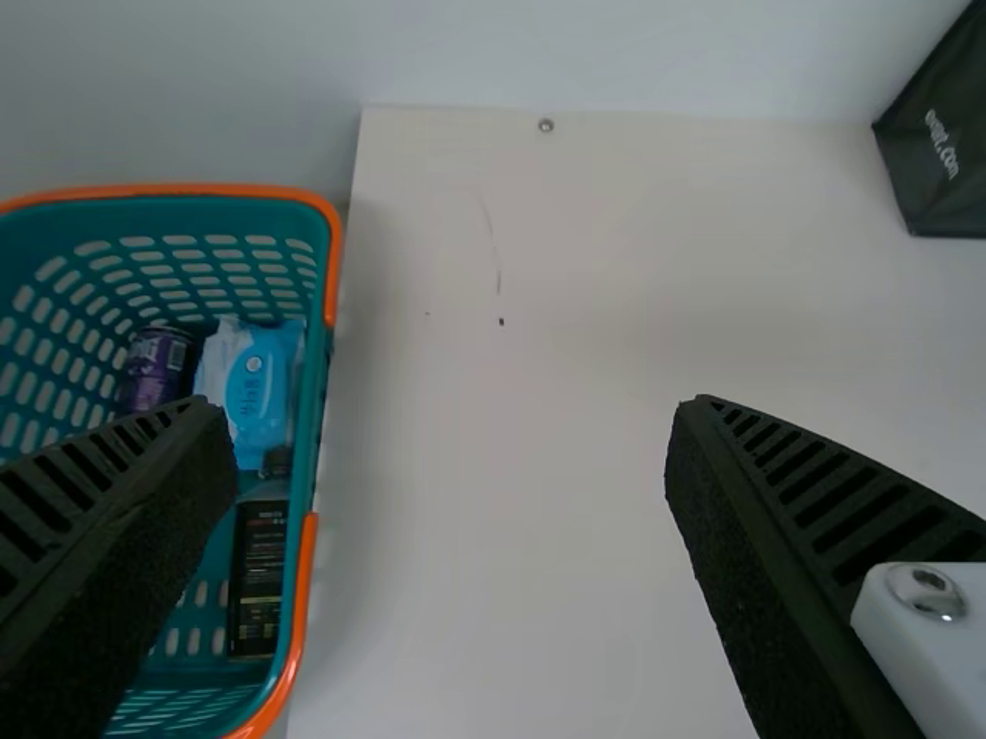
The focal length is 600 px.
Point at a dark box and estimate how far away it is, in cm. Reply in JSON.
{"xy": [258, 578], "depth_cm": 45.0}
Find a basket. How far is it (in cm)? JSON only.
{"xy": [321, 370], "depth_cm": 38.2}
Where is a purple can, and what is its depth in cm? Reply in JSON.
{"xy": [156, 367], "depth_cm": 52.5}
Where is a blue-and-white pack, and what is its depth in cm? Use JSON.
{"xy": [258, 393], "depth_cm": 49.0}
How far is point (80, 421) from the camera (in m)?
0.505
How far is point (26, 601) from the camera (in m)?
0.067
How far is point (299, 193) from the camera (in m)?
0.417
